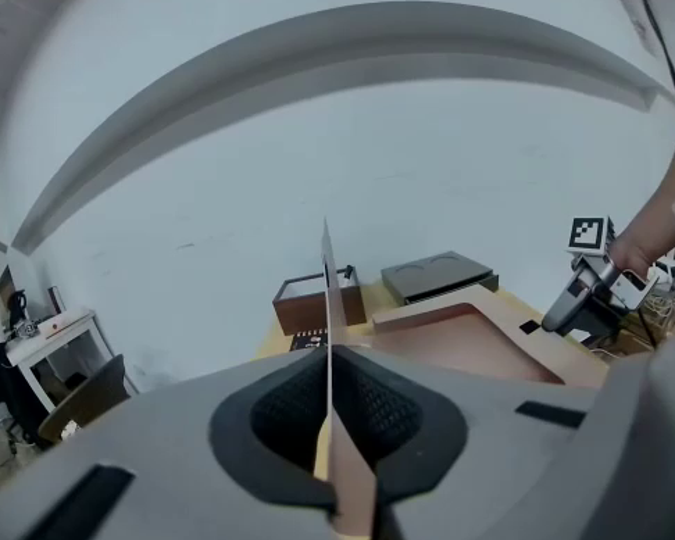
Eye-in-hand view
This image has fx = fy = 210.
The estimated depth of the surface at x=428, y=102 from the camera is 48.2 centimetres.
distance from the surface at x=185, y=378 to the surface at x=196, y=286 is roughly 59.5 centimetres
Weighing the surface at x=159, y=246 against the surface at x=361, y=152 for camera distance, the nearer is the surface at x=361, y=152.
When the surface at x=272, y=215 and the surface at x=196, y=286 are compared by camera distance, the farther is the surface at x=196, y=286.
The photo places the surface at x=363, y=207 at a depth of 59.2 centimetres.
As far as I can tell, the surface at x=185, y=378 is 89.2 centimetres from the camera.
